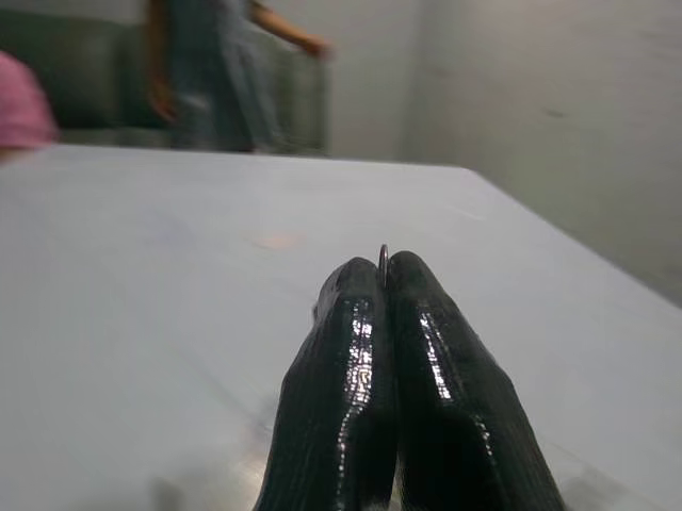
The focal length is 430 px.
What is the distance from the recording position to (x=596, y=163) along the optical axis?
832 millimetres

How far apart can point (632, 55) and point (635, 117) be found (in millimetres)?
114

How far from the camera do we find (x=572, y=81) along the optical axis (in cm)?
88.4

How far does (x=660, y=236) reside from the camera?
0.770 meters

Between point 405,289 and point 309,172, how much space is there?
751 millimetres

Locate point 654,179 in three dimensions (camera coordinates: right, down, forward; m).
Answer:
(0.559, -0.123, 0.769)

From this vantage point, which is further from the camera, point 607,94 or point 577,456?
point 607,94

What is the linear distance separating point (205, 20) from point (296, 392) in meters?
0.971

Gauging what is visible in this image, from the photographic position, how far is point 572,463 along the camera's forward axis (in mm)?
215

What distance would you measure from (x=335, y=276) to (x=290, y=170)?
0.746 m

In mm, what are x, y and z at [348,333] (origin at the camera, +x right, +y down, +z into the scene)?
(1, 13, 66)

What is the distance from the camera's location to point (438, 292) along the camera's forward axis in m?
0.078

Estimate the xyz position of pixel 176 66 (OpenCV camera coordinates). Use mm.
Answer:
(-347, -384, 911)

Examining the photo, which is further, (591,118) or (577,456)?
(591,118)

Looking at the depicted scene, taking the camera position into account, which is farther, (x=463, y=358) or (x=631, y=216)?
(x=631, y=216)

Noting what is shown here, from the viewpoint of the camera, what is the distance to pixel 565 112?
0.898 meters

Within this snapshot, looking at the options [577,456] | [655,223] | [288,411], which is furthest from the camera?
[655,223]

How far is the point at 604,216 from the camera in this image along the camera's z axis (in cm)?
81.9

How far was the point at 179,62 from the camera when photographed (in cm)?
90.5

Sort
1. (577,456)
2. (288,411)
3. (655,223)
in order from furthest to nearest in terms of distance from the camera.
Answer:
(655,223)
(577,456)
(288,411)

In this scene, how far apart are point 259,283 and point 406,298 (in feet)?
0.928

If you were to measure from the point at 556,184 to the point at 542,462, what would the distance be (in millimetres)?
968

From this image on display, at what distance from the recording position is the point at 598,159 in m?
0.830
